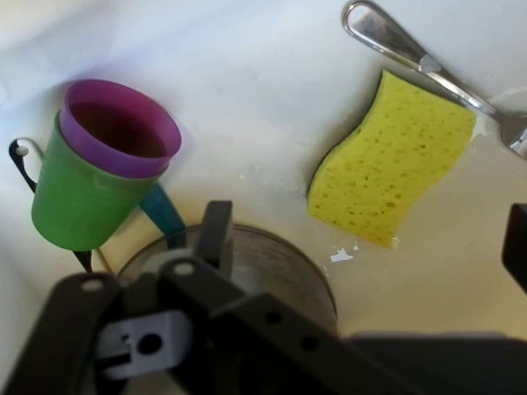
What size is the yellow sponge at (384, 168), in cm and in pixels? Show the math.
Real size ~ 11.5 cm
Edge pixels: (343, 230), (434, 95)
Size in pixels = sqrt((434 - 343)**2 + (230 - 95)**2) = 163 px
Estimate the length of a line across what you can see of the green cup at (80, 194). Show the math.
Real size ~ 6.1 cm
Edge pixels: (40, 173), (125, 218)
Size in pixels = sqrt((125 - 40)**2 + (218 - 173)**2) = 96 px
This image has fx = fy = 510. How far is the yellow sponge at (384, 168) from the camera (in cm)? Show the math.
Distance from the camera = focal length * real size / size in pixels = 510 * 11.5 / 163 = 36.0 cm
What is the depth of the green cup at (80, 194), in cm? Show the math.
Distance from the camera = focal length * real size / size in pixels = 510 * 6.1 / 96 = 32.4 cm
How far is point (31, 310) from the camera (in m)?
0.39
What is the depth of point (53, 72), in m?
0.35
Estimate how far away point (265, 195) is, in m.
0.39
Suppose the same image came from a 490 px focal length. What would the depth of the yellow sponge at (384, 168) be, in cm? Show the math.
Distance from the camera = focal length * real size / size in pixels = 490 * 11.5 / 163 = 34.6 cm
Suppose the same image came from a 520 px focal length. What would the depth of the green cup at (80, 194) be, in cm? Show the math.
Distance from the camera = focal length * real size / size in pixels = 520 * 6.1 / 96 = 33.0 cm
